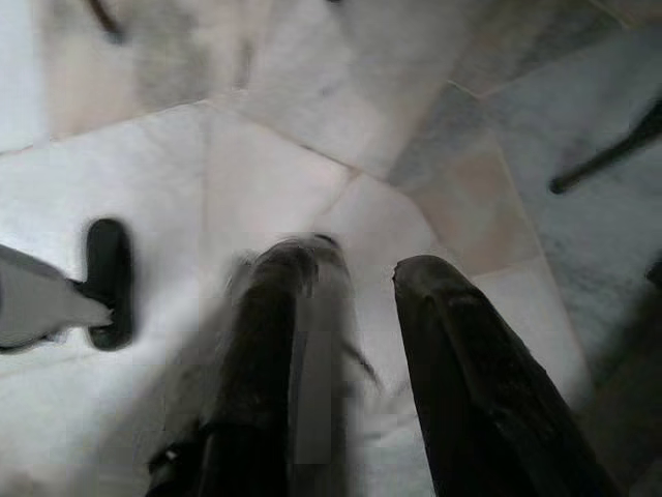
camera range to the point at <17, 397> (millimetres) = 655
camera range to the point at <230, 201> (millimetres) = 626
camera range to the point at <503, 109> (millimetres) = 615
